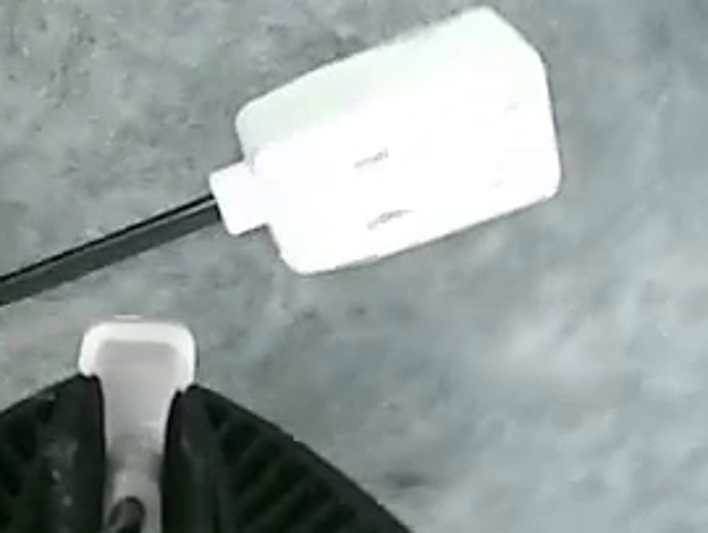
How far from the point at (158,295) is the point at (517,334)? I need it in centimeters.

Looks like 7.4 centimeters.

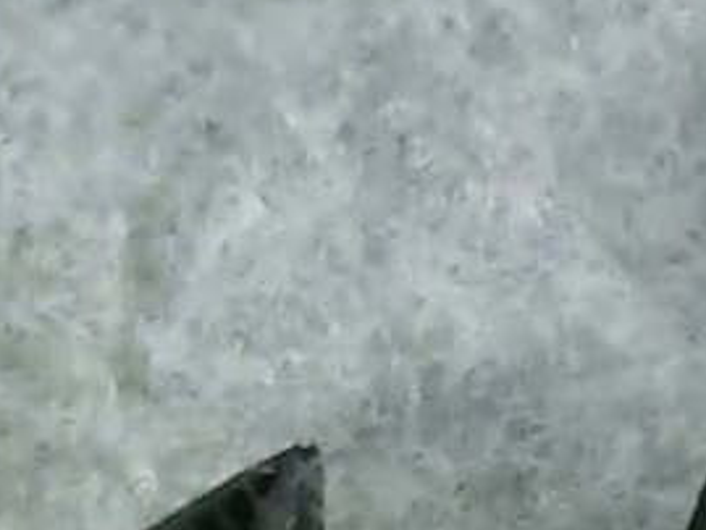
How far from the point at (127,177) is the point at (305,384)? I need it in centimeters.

Looks like 3.2 centimeters.

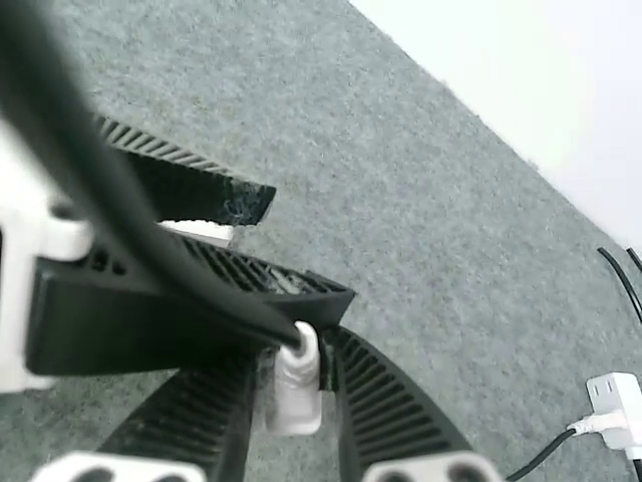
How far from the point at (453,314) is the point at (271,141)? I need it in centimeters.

Looks like 18.7 centimeters.

